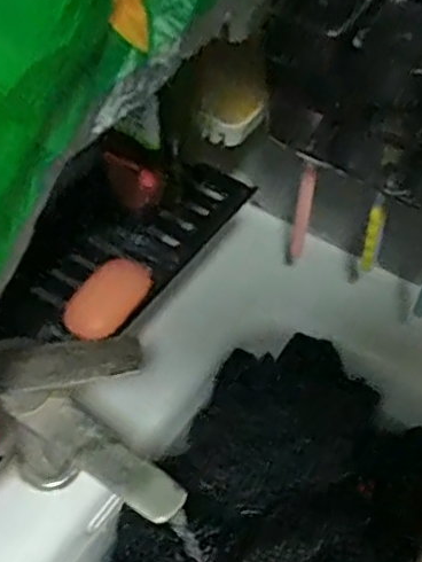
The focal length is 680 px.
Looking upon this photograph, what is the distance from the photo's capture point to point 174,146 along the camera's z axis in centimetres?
67.1

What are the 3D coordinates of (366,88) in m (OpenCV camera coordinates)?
(0.117, -0.137, 0.549)

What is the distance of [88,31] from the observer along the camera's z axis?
36.0 cm

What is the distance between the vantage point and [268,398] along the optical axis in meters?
0.741

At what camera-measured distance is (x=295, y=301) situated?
788mm

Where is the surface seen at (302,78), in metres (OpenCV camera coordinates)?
(0.072, -0.150, 0.575)

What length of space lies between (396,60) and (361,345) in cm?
31.8

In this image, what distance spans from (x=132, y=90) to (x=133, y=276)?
0.240 meters

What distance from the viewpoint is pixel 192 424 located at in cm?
72.1

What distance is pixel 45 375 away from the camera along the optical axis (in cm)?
51.1

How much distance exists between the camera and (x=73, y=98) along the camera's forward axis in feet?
1.182

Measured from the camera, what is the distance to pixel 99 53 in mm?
366

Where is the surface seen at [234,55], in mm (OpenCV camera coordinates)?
(20, -171, 591)

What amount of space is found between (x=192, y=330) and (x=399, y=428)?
0.252m

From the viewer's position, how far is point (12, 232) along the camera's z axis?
33.5 centimetres

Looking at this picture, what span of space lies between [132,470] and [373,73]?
0.340 m
